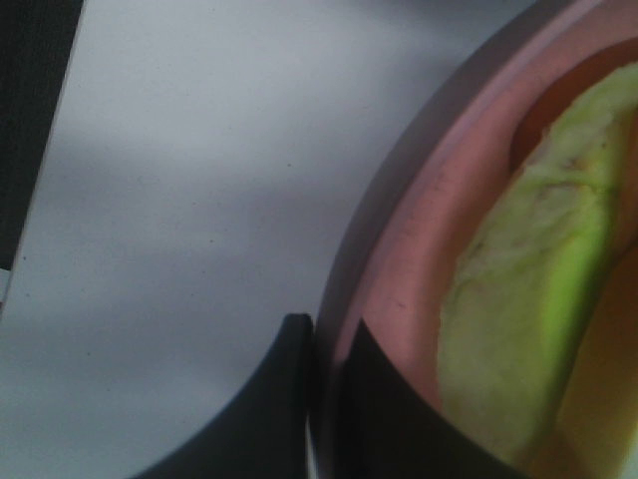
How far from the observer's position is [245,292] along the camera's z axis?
0.24m

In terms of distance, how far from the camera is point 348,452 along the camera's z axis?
82 mm

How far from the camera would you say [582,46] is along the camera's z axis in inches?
4.31

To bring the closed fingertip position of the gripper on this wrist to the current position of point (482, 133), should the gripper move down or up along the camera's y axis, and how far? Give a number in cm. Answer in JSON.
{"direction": "up", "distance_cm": 5.1}

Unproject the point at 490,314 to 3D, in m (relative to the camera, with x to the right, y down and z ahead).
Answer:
(0.042, 0.023, 0.123)

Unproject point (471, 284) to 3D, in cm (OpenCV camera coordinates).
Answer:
(3.8, 1.6, 12.5)

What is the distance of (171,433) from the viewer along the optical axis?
247mm

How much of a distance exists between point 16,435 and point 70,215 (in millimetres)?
101

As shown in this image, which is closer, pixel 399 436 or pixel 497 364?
pixel 399 436

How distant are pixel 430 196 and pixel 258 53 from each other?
0.12 metres

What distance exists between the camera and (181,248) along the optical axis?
0.718ft

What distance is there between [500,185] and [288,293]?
0.15 metres

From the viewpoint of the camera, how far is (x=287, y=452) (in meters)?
0.07

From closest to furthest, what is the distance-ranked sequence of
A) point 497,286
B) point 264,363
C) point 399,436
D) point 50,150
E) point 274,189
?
point 399,436 < point 264,363 < point 497,286 < point 50,150 < point 274,189

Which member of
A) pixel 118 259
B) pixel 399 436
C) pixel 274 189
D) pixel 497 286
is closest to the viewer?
pixel 399 436

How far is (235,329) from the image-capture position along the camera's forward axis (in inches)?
9.57

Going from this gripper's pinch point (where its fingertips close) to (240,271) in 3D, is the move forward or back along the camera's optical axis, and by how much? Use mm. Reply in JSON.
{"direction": "forward", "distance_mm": 114}

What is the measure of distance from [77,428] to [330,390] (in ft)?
0.60

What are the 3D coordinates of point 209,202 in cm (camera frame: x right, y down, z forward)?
(-4.8, -0.8, 21.8)

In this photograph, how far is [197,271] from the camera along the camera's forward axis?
225 mm

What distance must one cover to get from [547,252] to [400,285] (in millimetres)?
35

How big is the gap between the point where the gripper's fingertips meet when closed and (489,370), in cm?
4.3

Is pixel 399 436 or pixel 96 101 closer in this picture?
pixel 399 436

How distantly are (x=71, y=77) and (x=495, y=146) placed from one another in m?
0.15

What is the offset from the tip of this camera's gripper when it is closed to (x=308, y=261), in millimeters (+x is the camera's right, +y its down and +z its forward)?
(-5, -11, 128)

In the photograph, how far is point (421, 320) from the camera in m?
0.13

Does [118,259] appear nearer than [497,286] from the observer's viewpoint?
No
